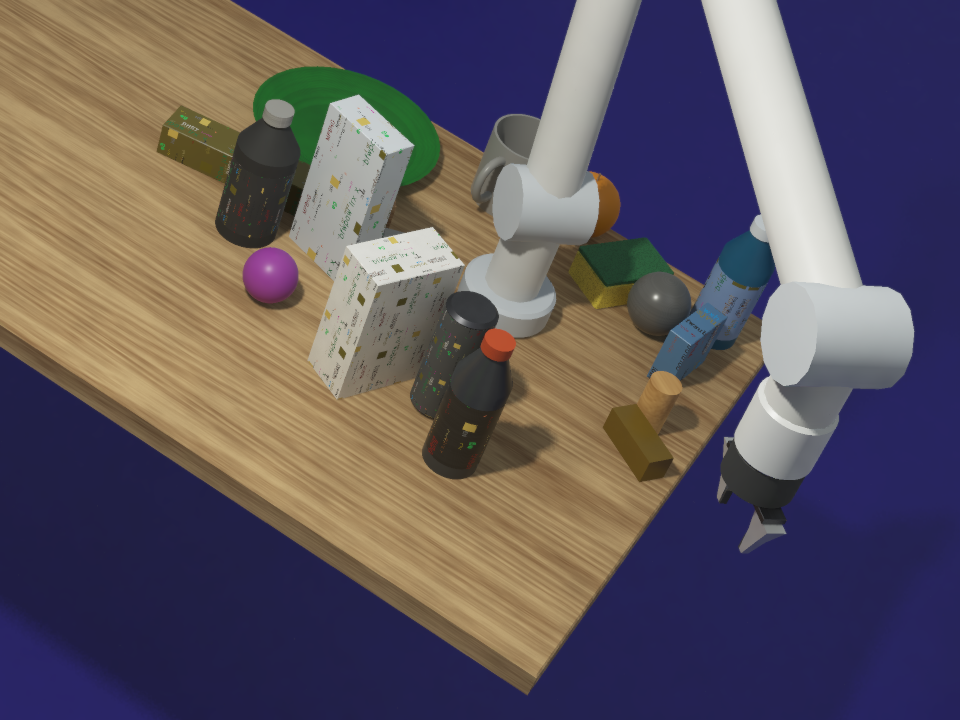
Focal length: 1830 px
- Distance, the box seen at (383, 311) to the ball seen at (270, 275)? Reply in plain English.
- Around 16 cm.
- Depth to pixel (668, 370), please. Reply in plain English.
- Roughly 195 cm.
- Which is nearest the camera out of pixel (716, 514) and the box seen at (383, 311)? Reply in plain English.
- I'd say the box seen at (383, 311).
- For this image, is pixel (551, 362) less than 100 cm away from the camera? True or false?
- False
